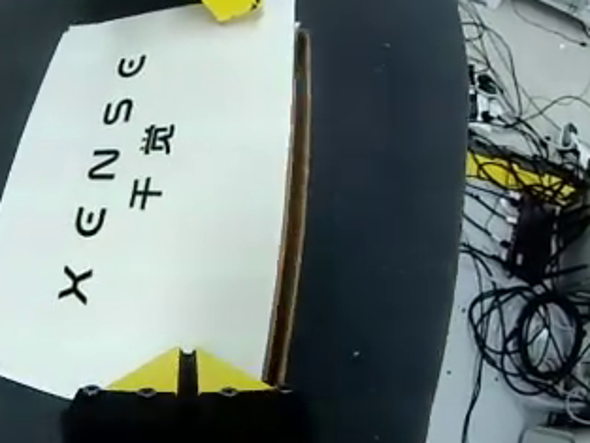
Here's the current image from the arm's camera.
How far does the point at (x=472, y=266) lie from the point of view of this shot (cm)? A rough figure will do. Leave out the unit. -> 89
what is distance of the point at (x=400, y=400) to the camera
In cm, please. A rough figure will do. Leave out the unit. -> 18
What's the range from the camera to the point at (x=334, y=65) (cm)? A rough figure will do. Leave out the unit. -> 23
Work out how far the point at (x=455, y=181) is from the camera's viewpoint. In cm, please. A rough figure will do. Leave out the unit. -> 22
